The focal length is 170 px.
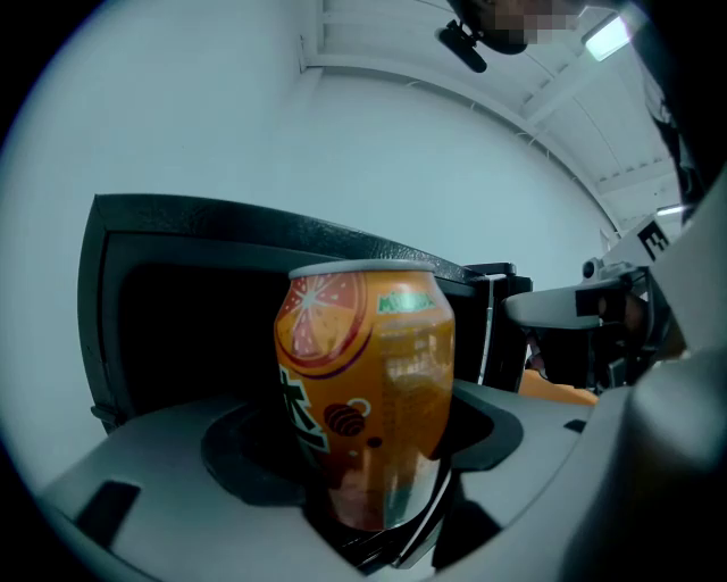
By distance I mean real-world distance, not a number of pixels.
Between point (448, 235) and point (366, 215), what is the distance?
0.482 metres

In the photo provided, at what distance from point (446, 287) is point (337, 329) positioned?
4.75 inches

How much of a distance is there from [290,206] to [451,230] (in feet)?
2.933

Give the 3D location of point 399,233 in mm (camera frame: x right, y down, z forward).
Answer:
(180, -305, 869)

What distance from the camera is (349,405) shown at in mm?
71

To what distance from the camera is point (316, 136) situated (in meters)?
0.784

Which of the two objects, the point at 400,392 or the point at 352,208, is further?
the point at 352,208

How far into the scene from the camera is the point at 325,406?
7.2 centimetres

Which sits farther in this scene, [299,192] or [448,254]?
[448,254]

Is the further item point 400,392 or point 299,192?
point 299,192

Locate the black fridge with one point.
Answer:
(172, 319)

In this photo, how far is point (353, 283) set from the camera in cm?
7.7

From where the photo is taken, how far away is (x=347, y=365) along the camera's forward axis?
0.231ft

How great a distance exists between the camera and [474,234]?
36.75 inches

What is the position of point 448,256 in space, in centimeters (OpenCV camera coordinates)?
(47.2, -19.9, 90.9)

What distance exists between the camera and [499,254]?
3.165ft

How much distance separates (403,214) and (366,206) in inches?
8.17

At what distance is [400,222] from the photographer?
871mm

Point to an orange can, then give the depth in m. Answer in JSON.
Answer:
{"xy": [366, 399], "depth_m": 0.071}
